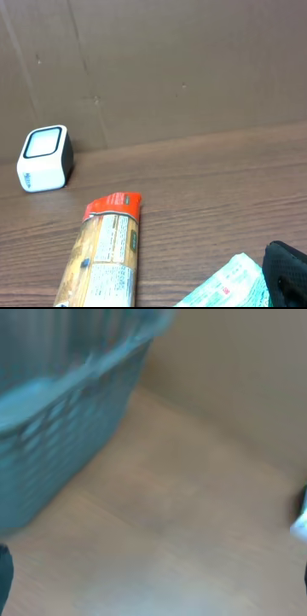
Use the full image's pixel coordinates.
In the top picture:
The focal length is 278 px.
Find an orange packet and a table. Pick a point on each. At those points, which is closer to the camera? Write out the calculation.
Orange packet: at (105, 255), depth ≈ 29.9 cm
Table: at (220, 192), depth ≈ 41.5 cm
Compare the depths: 29.9 < 41.5
Closer to the camera: orange packet
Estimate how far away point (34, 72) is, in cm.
60.3
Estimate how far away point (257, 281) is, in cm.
24.8
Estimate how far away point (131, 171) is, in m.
0.534
